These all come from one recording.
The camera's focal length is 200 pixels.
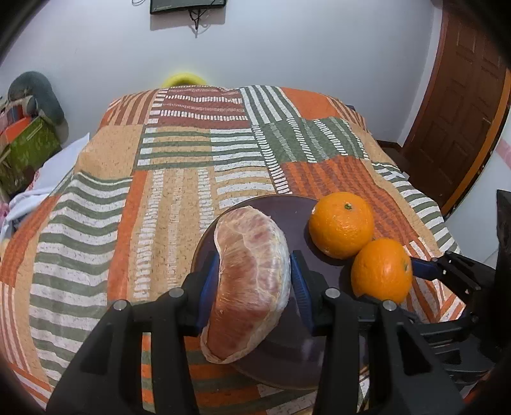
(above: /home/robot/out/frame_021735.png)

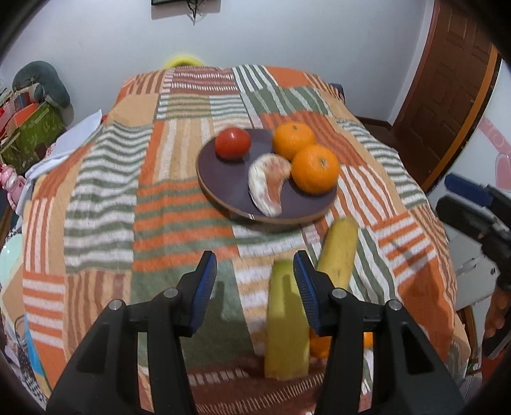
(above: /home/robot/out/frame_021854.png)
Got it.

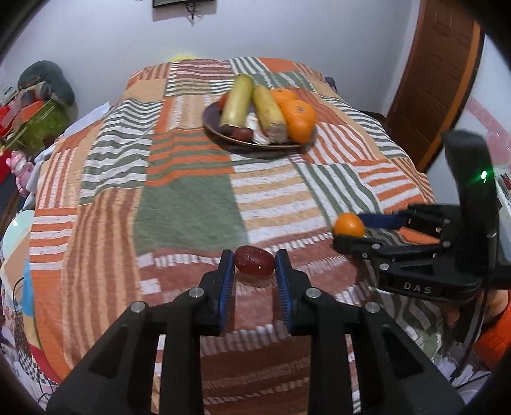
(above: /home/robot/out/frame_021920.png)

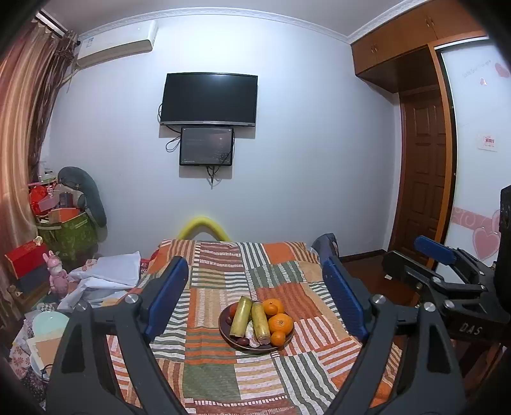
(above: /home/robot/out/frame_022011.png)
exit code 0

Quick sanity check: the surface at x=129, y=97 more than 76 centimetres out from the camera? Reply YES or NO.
YES.

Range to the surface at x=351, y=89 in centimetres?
157.5

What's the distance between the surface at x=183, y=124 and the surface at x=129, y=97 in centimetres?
59.0

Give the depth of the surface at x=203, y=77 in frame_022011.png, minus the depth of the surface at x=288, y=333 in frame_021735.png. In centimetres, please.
110.8

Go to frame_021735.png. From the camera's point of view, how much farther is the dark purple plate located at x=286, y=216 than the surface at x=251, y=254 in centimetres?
10.7

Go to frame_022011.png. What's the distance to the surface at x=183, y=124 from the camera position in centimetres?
129.6

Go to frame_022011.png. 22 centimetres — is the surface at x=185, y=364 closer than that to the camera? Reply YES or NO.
NO.

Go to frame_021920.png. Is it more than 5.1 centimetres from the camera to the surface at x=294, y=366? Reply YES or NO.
YES.

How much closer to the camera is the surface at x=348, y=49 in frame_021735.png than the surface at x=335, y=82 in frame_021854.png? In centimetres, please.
38.7

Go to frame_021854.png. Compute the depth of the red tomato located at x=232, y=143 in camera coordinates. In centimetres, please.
24.7

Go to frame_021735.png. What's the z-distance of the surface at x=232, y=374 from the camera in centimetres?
10.4

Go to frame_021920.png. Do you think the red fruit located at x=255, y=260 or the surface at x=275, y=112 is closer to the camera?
red fruit located at x=255, y=260

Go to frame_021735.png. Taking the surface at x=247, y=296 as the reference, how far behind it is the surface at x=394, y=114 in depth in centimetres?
133.2

